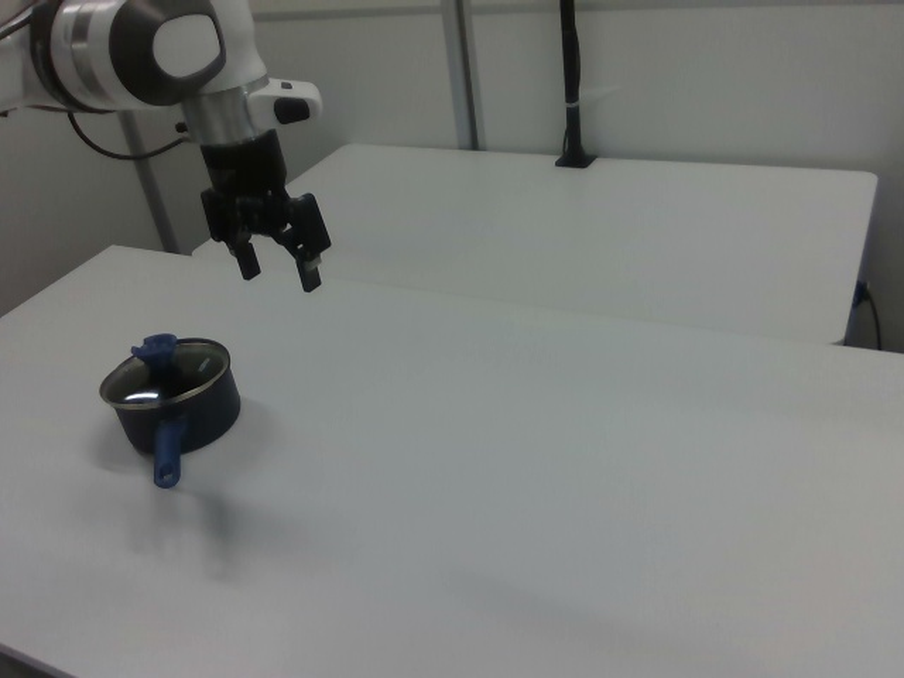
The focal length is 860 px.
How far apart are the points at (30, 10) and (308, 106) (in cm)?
24.5
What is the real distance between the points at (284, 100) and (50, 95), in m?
0.201
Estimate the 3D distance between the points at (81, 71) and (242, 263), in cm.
28.0
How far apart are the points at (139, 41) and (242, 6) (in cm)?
12.9
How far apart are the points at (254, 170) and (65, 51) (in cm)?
19.2
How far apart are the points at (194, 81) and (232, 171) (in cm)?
11.3
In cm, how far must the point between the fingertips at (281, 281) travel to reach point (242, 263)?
4.9
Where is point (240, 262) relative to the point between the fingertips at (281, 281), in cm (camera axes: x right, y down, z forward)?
-4.6, -2.2, 0.5
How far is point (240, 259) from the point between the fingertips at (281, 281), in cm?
5.2
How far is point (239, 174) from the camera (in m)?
0.824
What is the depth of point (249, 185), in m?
0.831
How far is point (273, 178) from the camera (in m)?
0.841
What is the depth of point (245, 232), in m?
0.910
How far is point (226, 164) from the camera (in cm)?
82.0
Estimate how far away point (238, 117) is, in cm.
79.4
